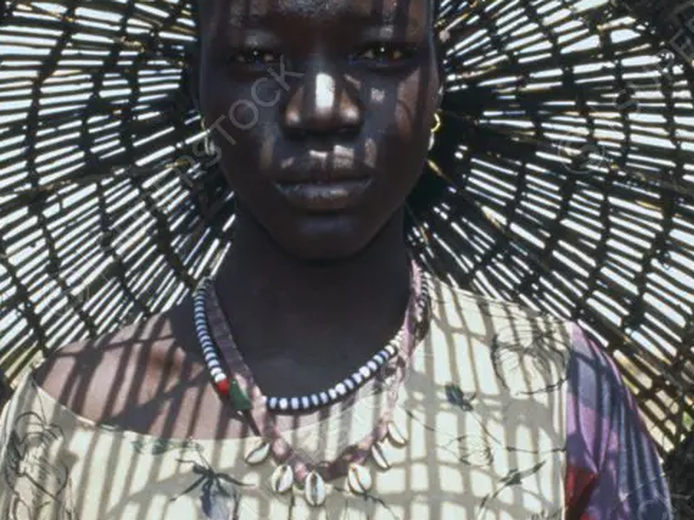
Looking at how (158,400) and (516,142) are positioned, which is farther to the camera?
(516,142)

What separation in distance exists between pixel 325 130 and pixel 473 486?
30cm

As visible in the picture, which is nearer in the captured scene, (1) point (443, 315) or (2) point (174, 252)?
(1) point (443, 315)

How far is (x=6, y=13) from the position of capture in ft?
4.37

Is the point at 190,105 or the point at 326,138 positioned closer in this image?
the point at 326,138

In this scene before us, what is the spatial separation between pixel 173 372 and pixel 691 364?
1.92 feet

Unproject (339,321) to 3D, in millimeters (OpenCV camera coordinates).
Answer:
(-6, 50, 1124)

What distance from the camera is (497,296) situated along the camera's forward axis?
1.53 m

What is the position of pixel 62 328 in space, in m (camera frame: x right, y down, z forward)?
(-0.33, 0.08, 1.58)

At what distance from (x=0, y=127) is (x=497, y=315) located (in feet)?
1.94

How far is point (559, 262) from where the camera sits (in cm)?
148

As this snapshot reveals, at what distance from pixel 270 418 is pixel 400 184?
0.21m

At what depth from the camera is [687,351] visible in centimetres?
141

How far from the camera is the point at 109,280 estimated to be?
61.5 inches

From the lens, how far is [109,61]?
1.44 meters

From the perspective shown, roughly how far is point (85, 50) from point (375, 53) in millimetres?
480

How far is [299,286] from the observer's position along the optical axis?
1.12 m

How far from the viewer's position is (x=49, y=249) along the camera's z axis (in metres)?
1.50

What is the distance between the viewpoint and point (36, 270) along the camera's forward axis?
1.53 metres

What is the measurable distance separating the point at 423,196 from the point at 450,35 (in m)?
0.19

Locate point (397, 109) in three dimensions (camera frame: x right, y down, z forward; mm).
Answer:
(39, -117, 1058)
